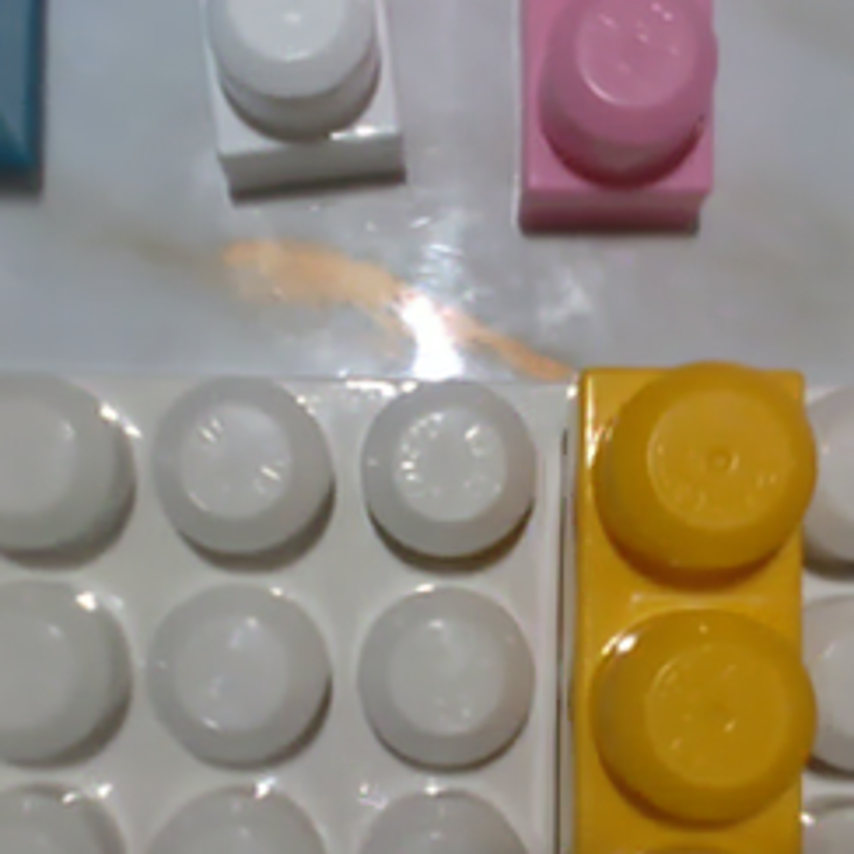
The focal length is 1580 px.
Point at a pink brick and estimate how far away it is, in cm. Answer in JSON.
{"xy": [617, 99], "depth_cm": 24.3}
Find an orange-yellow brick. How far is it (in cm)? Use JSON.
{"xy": [694, 484], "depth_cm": 19.2}
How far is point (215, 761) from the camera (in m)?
0.255
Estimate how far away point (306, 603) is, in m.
0.258
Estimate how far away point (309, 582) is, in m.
0.258
